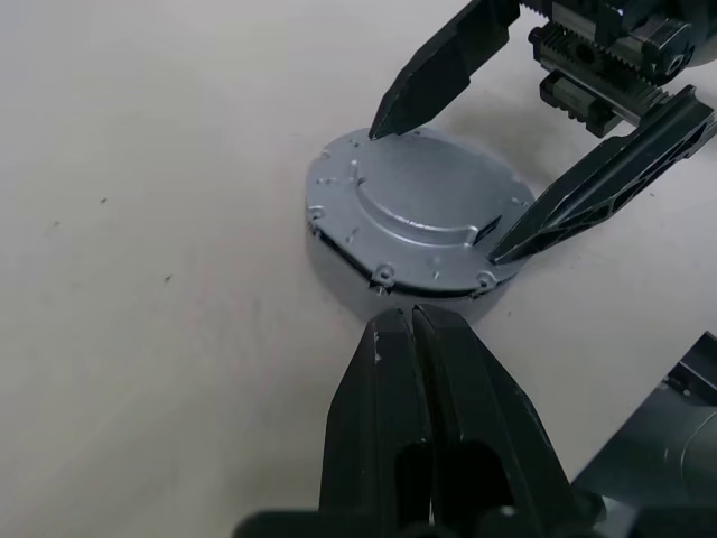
> Which is further into the scene, the surface at 65,281 or the surface at 486,419?
surface at 65,281
> How far from the camera would you say the surface at 187,371 is? Use centimetres.
14.3
> Looking at this photo, what's the depth of the surface at 0,340? Use centimetres.
14.0
> The surface at 422,108 farther than the surface at 198,458 by? Use centimetres.
4.6
> Depth to the surface at 207,302, please. Use centimetres.
15.8
